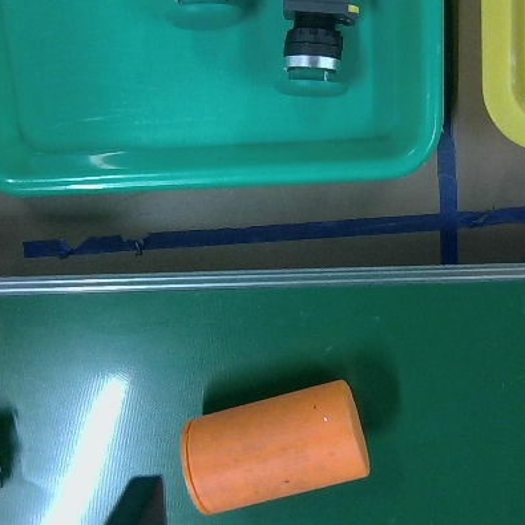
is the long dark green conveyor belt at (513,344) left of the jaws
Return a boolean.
false
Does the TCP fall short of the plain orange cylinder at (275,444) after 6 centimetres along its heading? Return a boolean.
true
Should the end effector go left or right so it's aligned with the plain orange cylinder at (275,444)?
I'm going with left.
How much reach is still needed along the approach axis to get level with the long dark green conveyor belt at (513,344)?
14.0 centimetres along the approach axis.
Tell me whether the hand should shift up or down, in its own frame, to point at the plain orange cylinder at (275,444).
Move the gripper down.
